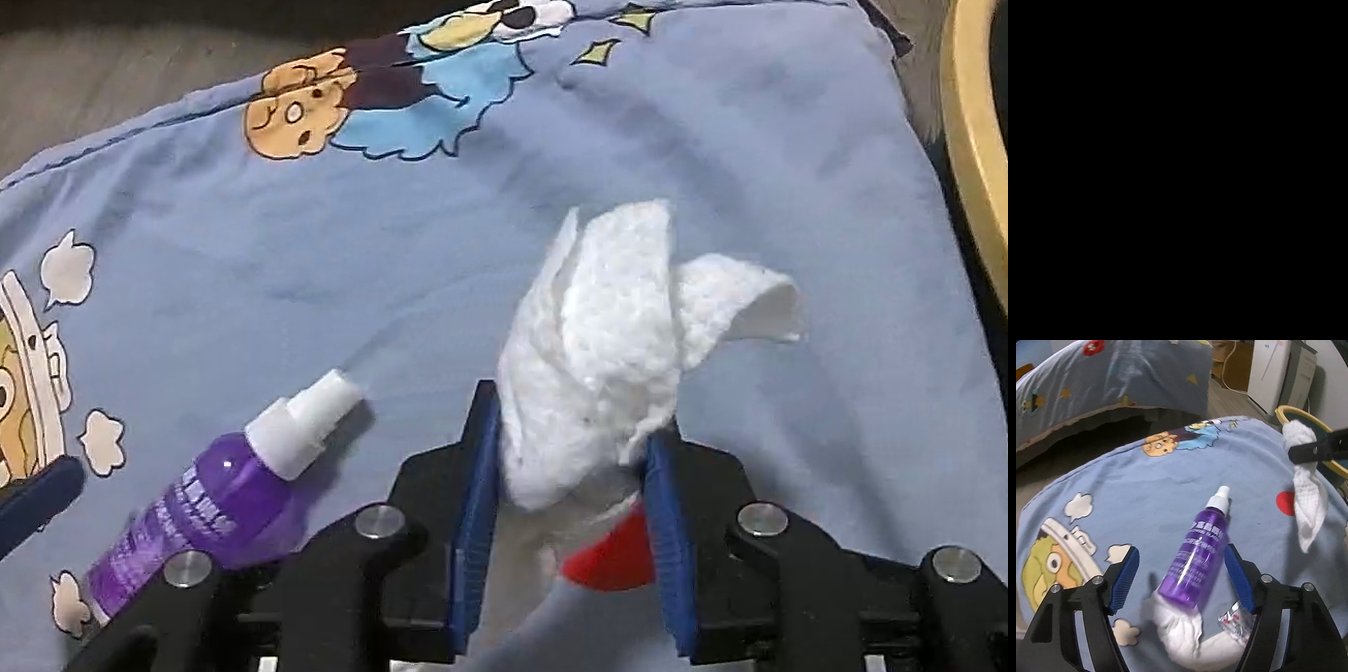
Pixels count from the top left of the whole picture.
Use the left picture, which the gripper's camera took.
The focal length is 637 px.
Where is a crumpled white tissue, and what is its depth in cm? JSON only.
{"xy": [609, 357], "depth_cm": 9.6}
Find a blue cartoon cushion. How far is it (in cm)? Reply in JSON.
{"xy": [395, 214], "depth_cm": 21.9}
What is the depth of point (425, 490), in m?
0.085
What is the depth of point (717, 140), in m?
0.199
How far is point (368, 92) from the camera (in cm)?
23.7
